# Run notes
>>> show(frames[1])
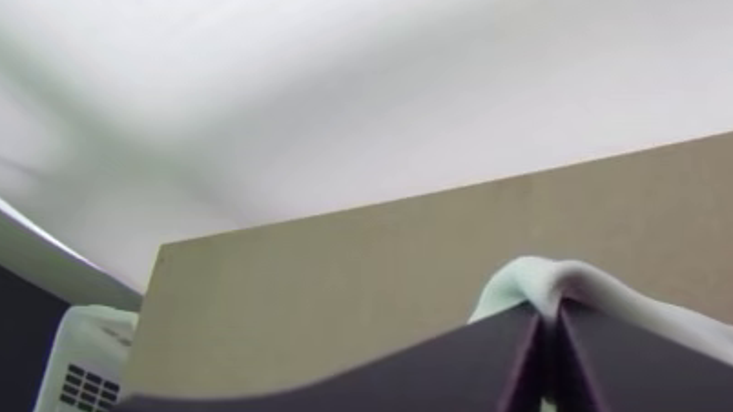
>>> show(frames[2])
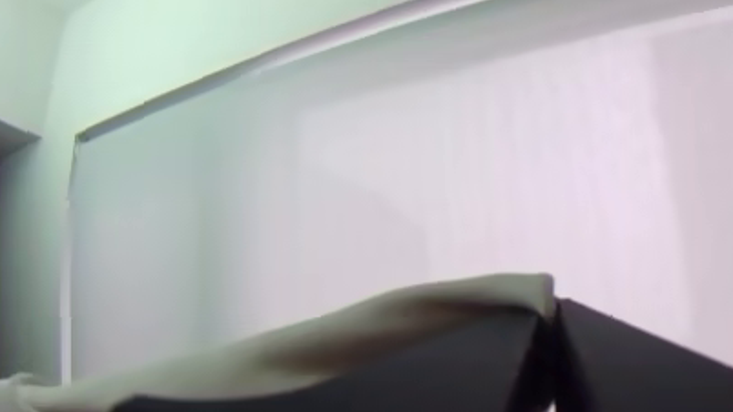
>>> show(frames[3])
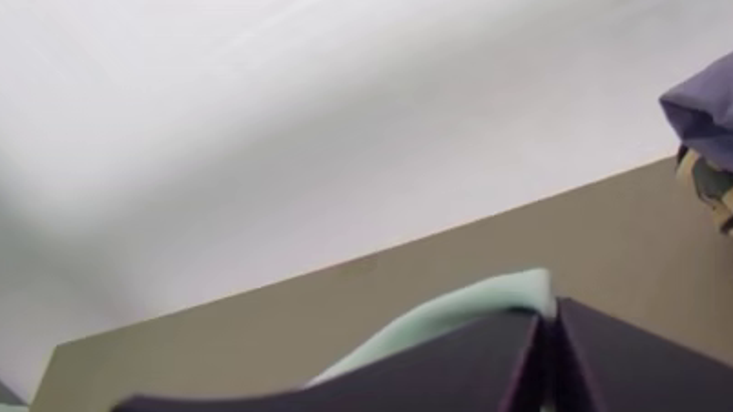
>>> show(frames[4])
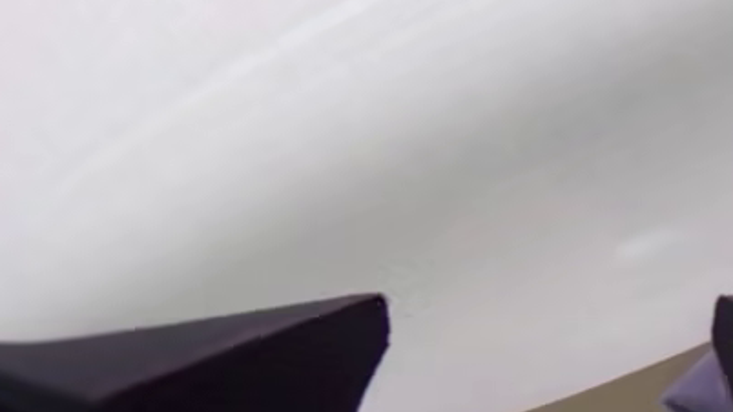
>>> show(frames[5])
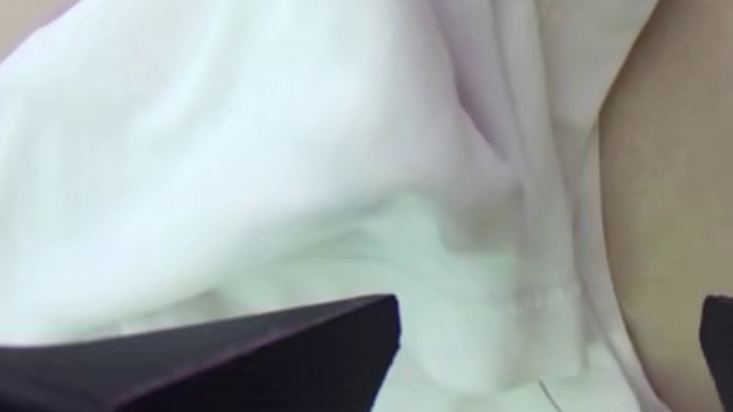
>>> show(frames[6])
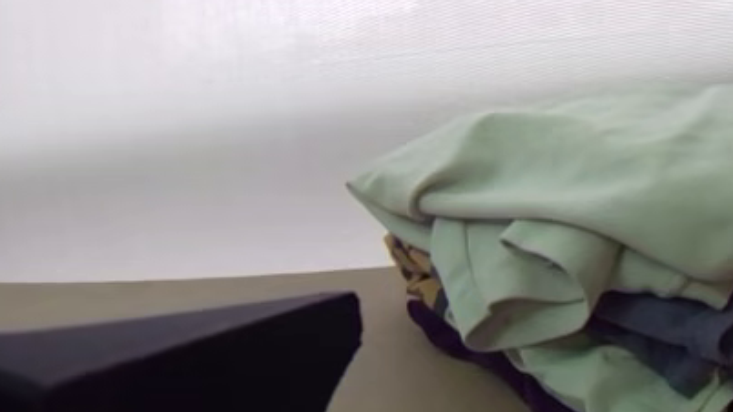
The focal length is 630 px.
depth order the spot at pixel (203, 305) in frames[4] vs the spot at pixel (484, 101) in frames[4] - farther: the spot at pixel (203, 305) in frames[4]
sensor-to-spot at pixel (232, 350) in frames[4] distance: 7.3 centimeters
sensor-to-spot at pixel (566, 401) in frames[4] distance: 30.6 centimeters
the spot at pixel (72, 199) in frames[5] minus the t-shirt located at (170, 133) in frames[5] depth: 3.6 centimeters
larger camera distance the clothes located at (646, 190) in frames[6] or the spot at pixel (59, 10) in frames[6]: the spot at pixel (59, 10) in frames[6]
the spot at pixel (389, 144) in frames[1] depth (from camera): 60.6 centimeters
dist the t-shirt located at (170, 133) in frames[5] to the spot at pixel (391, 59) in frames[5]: 8.1 centimeters
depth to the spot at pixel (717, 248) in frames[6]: 23.0 centimeters
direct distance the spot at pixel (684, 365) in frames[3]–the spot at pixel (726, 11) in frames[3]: 45.1 centimeters
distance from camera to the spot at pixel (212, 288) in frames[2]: 100.2 centimeters
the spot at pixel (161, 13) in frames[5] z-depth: 17.2 centimeters
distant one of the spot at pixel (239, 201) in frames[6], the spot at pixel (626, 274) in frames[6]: the spot at pixel (239, 201) in frames[6]
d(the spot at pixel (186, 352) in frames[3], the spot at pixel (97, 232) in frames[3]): 19.8 centimeters
